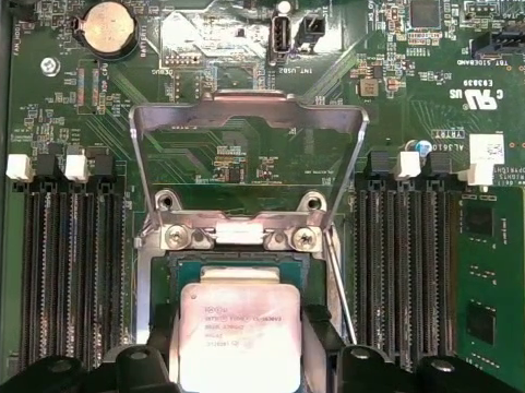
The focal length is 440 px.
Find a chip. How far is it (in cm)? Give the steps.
Pixel: (425, 9)
Edges: (410, 13), (440, 13)
Span in the image = 440 - 410 = 30 px
Actual span: about 1.2 cm
Distance from the camera = focal length * actual span / span in the image = 440 * 1.2 / 30 = 17.6 cm
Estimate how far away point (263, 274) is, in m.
0.157
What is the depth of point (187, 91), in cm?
16.8
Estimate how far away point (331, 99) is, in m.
0.166
